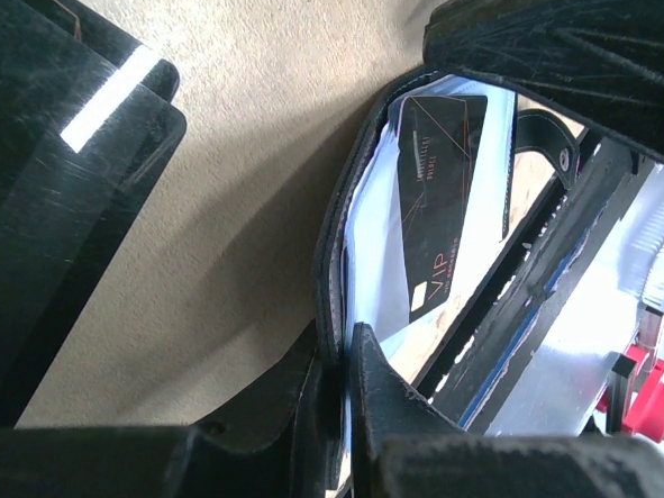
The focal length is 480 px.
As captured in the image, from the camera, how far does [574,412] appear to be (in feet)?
1.964

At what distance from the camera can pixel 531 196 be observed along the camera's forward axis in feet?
0.861

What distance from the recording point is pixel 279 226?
0.142m

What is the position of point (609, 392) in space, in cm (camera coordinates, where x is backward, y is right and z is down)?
(-78.0, 47.1, 24.4)

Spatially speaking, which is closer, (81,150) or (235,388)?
(81,150)

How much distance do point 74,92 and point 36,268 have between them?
2.7 cm

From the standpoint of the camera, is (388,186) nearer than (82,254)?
No

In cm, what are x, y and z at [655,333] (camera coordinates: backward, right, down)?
(-73.7, 52.3, 13.6)

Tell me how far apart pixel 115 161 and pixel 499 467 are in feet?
0.236

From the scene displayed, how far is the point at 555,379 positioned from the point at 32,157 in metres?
0.481

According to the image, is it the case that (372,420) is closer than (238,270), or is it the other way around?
(372,420)

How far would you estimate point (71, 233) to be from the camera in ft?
0.259

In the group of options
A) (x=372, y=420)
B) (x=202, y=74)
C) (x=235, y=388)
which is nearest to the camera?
(x=372, y=420)

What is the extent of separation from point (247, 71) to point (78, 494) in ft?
0.338

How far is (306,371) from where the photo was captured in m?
0.099

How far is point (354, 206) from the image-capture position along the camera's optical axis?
0.438ft

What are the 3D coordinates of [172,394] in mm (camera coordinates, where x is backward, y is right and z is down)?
(-138, -44, 41)

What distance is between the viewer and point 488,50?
123mm

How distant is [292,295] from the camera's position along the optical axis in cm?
15.8

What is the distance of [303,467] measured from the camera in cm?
7.3

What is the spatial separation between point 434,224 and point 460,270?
42mm

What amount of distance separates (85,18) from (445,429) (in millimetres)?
79

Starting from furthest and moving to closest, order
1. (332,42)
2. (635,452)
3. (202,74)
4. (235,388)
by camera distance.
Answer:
(235,388) → (332,42) → (202,74) → (635,452)
